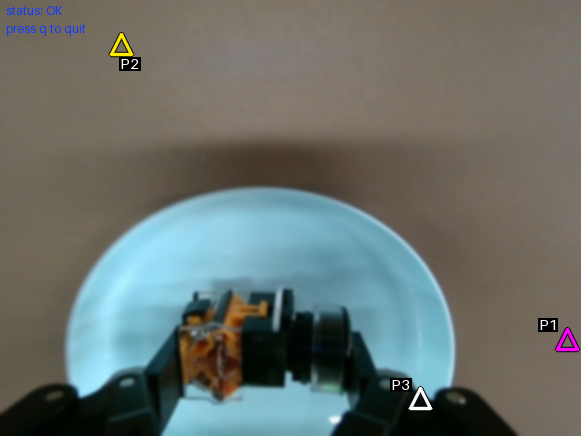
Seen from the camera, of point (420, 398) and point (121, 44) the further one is point (121, 44).
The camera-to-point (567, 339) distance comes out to 7.5 in.
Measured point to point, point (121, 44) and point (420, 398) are 6.9 in apart.
